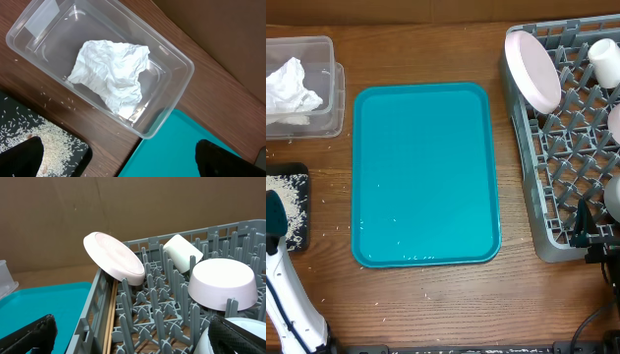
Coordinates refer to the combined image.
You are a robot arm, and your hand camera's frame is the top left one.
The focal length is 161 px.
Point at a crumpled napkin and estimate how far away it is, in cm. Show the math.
Location: (112, 69)
Endpoints: (77, 56), (140, 84)
Span in pixels = √((140 - 77)² + (84 - 56)²) = 69 px
Physical span ≈ 15.1 cm
Distance from the camera = focal length · physical span / span in pixels = 161 · 15.1 / 69 = 35.2 cm
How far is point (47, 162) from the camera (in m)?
0.36
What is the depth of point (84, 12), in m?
0.38
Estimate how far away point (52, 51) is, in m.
0.37
